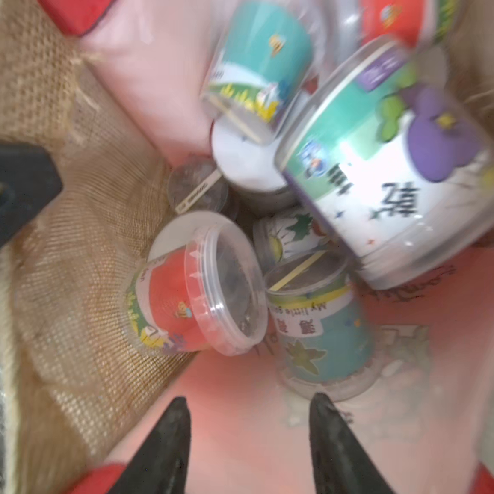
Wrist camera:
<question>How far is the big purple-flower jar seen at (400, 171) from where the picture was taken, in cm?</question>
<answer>12.0 cm</answer>
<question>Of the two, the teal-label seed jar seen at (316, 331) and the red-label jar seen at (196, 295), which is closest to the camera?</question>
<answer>the red-label jar</answer>
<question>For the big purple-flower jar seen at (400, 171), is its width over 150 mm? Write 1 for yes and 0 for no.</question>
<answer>0</answer>
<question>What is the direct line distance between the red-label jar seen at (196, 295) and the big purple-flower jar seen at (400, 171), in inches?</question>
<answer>4.1 in</answer>
